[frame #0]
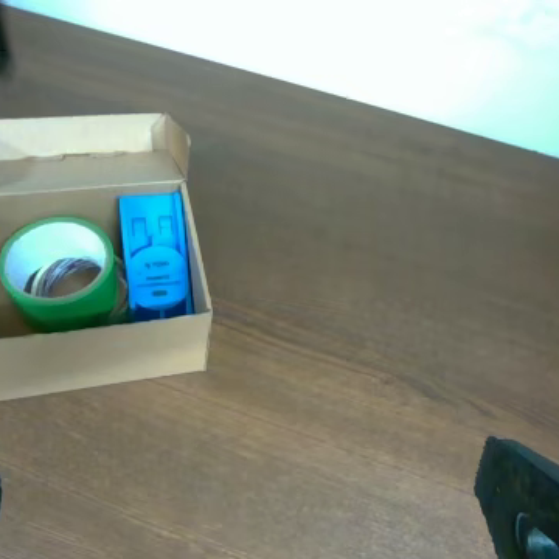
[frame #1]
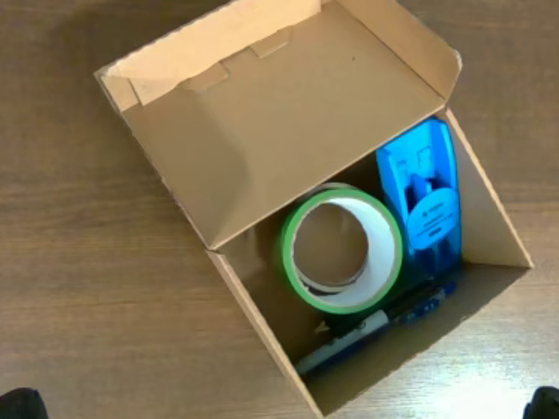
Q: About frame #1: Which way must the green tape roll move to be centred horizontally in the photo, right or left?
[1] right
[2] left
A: 2
